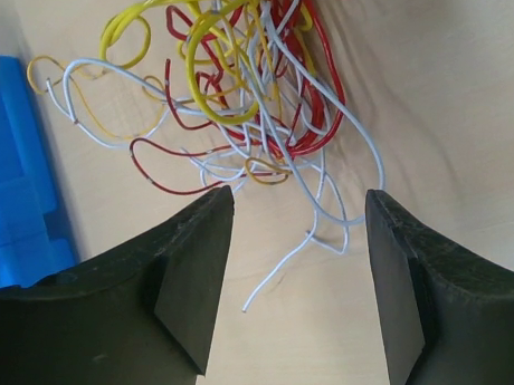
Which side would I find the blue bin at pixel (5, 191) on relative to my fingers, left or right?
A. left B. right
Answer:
A.
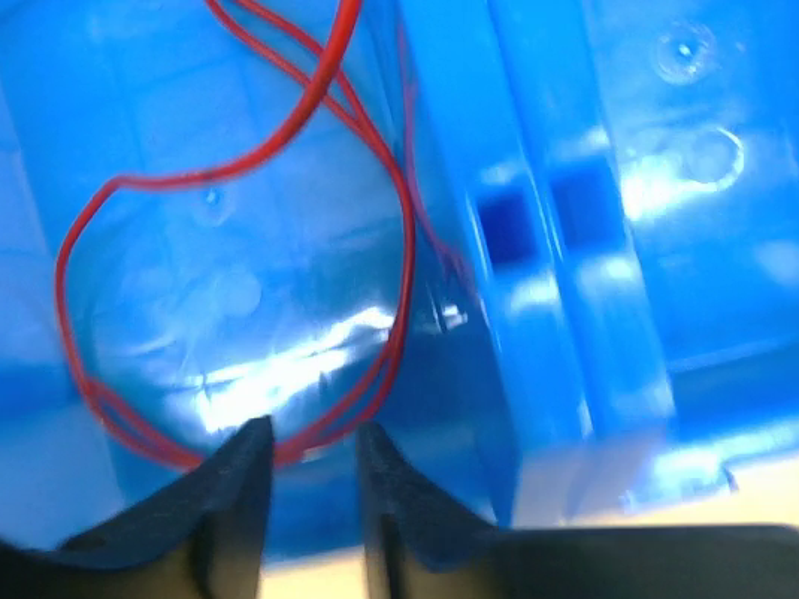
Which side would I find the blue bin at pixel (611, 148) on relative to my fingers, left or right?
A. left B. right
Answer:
B.
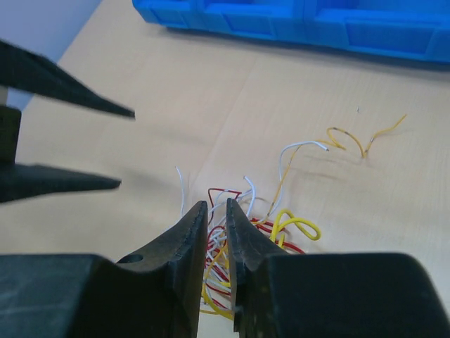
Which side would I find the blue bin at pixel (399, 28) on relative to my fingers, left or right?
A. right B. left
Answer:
A.
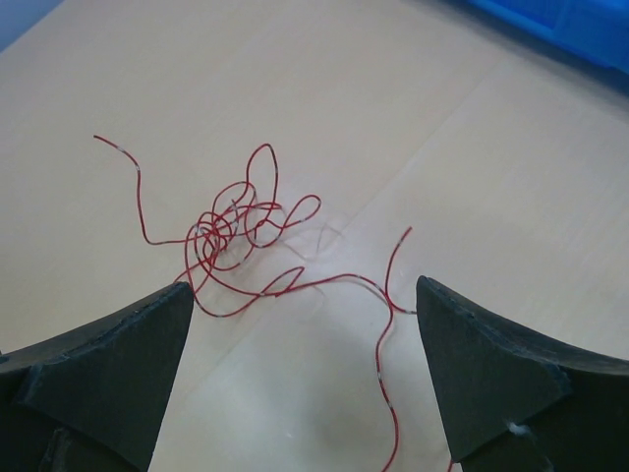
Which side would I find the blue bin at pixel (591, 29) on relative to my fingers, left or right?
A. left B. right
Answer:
B.
